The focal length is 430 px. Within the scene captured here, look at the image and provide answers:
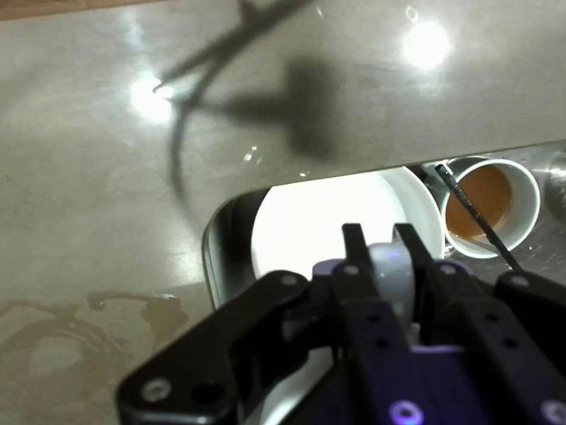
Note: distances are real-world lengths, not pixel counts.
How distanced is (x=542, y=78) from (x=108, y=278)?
247mm

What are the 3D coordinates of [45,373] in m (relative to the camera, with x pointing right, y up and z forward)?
(-0.128, -0.087, 0.240)

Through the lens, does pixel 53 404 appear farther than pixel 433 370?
Yes

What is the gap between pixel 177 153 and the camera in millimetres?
216

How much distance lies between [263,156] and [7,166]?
0.402 feet

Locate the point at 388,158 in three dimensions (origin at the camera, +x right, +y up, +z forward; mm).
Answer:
(55, 28, 222)

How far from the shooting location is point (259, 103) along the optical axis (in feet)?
0.696

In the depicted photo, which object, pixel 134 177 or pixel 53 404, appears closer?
pixel 134 177

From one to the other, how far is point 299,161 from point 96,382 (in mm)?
164

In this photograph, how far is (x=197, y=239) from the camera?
227 millimetres

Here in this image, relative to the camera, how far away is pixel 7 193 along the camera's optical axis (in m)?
0.217

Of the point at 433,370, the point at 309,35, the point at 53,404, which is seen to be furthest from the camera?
the point at 53,404

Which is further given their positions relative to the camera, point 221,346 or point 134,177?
point 134,177

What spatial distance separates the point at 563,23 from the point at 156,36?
0.653 feet

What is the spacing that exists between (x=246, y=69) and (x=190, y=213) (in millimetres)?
77

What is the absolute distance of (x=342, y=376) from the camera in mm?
87

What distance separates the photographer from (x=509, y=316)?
0.096 meters

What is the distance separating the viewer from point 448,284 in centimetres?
12.0

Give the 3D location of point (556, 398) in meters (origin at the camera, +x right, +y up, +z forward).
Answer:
(0.046, -0.031, 0.070)

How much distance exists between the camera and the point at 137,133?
0.699 feet

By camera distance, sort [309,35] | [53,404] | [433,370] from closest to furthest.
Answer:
[433,370] < [309,35] < [53,404]

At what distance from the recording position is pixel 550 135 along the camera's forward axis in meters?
0.225

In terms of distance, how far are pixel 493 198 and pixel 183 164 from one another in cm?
29.6
